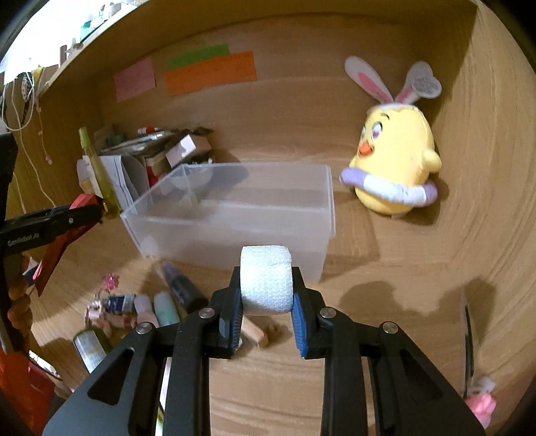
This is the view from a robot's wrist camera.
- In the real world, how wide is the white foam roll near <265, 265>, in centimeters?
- 2.5 cm
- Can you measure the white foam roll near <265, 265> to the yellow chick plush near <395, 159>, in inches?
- 9.3 in
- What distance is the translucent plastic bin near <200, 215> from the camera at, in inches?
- 13.7 in
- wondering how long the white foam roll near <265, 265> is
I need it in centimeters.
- 3.7 cm
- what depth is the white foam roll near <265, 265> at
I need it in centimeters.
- 10.1 cm
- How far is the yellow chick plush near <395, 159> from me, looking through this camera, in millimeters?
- 224 mm
